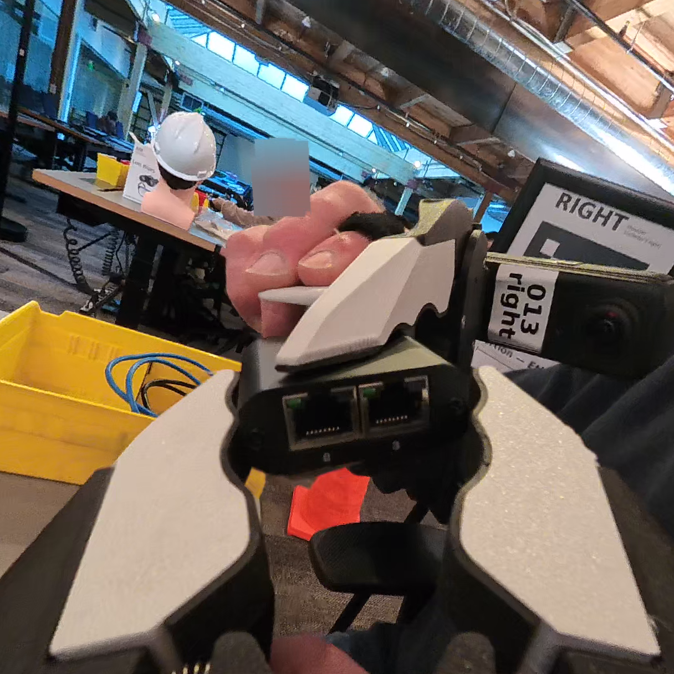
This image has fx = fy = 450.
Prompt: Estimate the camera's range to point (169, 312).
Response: Somewhere near 316.0 centimeters.

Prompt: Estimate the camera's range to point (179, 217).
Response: Somewhere near 181.2 centimeters.

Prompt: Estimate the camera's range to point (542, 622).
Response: Somewhere near 5.5 centimeters.

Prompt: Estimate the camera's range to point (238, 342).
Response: Somewhere near 291.9 centimeters.

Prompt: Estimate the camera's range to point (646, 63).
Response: Somewhere near 355.6 centimeters.

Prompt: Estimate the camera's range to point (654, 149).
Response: Somewhere near 415.7 centimeters.

